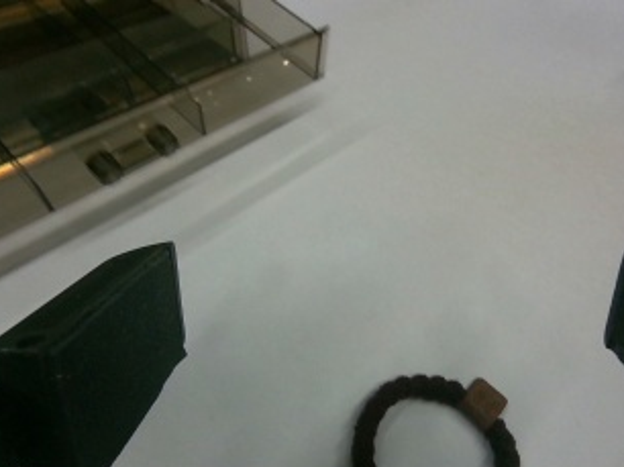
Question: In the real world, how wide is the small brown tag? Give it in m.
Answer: It measures about 0.015 metres.

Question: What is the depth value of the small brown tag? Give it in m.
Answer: I'd estimate 0.173 metres.

